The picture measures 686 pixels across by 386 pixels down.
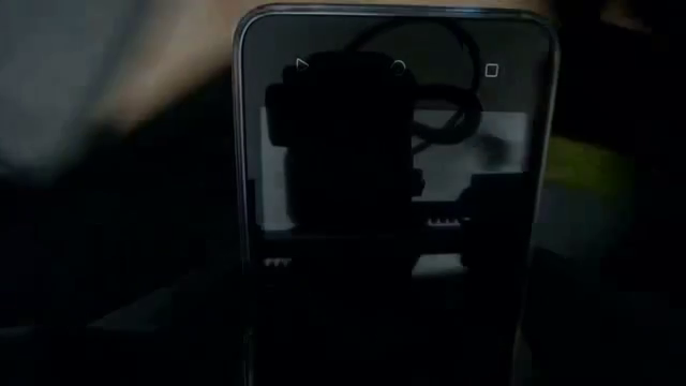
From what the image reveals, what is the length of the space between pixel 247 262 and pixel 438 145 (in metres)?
0.055

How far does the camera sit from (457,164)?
8.5cm

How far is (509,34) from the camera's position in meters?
0.081

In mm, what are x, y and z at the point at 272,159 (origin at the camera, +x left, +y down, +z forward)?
(17, -8, 83)

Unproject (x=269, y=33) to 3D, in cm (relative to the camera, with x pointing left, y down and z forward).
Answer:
(1.7, -3.6, 7.8)

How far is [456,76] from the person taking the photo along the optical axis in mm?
81

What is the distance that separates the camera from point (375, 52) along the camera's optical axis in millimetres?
80

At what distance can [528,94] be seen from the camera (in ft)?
0.273

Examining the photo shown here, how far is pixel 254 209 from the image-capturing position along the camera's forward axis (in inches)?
3.33

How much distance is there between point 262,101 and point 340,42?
2.2 centimetres

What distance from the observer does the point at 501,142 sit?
0.085 metres

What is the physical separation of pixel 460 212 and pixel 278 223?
4.5 centimetres

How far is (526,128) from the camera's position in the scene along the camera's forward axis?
0.277 feet

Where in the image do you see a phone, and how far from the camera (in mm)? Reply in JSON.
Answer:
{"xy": [397, 214], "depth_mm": 86}
